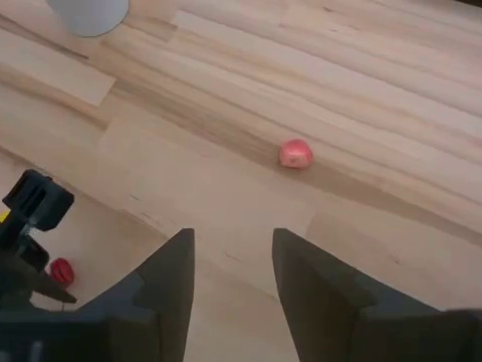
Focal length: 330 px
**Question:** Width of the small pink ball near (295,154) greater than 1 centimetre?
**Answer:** Yes

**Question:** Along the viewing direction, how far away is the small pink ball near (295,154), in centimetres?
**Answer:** 32.0 centimetres

